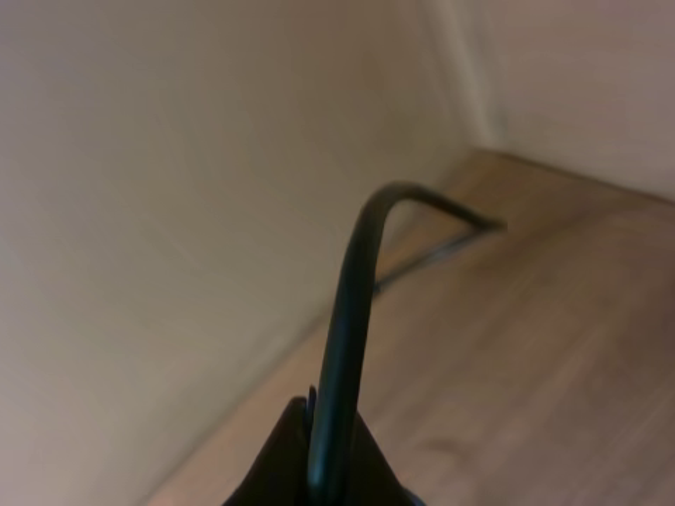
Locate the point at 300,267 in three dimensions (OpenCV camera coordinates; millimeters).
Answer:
(-32, 12, 386)

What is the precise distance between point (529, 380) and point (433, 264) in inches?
4.95

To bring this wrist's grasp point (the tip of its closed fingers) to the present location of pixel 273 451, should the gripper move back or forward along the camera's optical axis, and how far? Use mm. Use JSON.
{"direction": "back", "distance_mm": 27}

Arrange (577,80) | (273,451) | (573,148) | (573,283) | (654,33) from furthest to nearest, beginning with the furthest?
1. (573,148)
2. (573,283)
3. (577,80)
4. (654,33)
5. (273,451)

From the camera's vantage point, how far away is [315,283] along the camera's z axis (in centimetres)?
40.2

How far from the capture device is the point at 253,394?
0.405m

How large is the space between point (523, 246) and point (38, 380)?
0.369m

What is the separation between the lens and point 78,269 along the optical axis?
284 mm

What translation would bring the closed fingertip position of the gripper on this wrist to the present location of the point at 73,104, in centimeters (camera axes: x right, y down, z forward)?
(-14.2, -11.6, 15.0)

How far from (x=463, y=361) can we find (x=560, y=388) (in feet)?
0.214

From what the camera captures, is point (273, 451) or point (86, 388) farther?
point (86, 388)

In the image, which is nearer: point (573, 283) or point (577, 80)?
point (577, 80)

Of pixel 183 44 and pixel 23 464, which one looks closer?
pixel 183 44

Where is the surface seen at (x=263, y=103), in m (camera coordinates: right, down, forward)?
(-0.050, -0.101, 0.305)

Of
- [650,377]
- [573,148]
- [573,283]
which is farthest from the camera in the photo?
[573,148]

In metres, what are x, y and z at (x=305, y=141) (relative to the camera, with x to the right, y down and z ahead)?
(-0.024, -0.082, 0.336)

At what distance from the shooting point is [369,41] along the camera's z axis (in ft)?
1.073

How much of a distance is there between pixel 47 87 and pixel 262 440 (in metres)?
0.293

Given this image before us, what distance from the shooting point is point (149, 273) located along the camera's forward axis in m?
0.313

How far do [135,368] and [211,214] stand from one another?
0.133m

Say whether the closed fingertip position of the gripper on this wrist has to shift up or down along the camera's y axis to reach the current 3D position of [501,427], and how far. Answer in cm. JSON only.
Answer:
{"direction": "down", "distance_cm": 7.9}

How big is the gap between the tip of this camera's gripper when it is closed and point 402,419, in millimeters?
256

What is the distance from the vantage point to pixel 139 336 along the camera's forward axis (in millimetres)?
330

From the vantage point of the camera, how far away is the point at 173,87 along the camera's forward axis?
0.270 metres

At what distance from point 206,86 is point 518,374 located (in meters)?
0.279

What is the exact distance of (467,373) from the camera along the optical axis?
1.082 ft

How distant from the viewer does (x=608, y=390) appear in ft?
0.930
